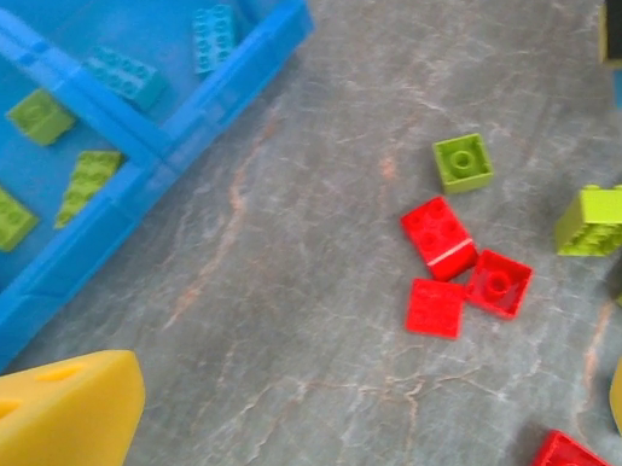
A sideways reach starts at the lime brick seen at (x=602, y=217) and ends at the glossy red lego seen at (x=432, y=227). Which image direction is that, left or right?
Left.
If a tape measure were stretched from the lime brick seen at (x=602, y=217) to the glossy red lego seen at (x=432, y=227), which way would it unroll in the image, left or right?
Left.
